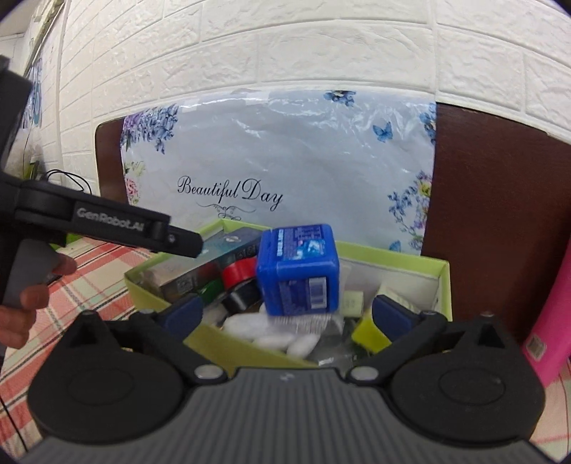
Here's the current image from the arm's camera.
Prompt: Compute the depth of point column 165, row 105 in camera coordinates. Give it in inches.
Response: 13.3in

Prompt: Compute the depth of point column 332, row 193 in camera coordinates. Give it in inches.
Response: 10.5in

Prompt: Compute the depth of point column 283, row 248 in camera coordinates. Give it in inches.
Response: 7.6in

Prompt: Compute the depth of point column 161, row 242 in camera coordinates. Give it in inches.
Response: 5.1in

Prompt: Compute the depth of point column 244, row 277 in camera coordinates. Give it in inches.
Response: 9.4in

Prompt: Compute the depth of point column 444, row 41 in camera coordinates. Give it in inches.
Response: 6.9in

